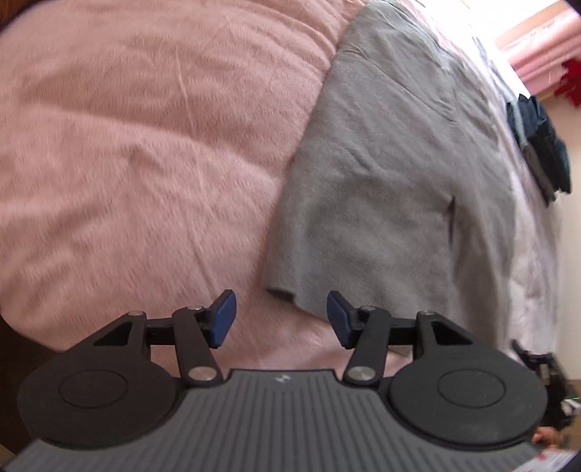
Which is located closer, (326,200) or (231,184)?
(231,184)

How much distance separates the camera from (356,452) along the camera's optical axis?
35 millimetres

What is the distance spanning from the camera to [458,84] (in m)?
0.439

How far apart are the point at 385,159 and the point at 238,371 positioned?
0.262 metres

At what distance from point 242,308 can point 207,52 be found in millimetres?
224

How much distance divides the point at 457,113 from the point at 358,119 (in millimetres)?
294

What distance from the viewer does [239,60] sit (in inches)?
8.49

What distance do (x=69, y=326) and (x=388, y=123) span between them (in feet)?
1.198

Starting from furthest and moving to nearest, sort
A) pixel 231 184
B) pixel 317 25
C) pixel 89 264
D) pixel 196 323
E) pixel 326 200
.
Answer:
pixel 317 25 > pixel 326 200 > pixel 231 184 > pixel 89 264 > pixel 196 323

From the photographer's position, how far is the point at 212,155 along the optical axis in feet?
0.637

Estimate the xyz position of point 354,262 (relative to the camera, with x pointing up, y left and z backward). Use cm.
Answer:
(-2.8, -5.8, -22.1)

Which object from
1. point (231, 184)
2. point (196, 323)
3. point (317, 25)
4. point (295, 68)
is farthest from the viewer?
point (317, 25)

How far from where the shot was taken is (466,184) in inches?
13.19

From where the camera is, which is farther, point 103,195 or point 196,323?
point 103,195

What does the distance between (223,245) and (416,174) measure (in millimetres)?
232

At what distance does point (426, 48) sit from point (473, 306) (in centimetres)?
48.5

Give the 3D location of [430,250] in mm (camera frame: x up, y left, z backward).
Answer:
(-24, -160, -266)

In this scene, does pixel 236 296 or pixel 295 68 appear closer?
pixel 236 296

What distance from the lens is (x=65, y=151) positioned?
0.475ft

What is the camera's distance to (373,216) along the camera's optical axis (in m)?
0.240

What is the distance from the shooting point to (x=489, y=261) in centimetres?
29.4

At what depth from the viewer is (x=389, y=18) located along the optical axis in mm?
380

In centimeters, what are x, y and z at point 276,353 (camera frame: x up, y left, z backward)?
(-9.1, 0.7, -18.4)
